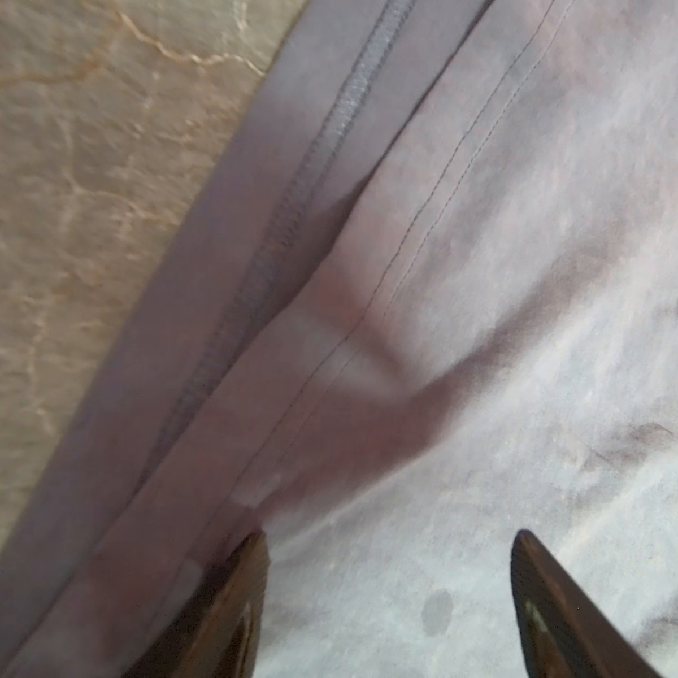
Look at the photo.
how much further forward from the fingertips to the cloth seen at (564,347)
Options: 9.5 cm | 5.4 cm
5.4 cm

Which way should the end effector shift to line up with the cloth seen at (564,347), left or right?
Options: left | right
right

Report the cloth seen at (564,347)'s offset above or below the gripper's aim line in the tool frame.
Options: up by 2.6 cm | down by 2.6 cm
up by 2.6 cm

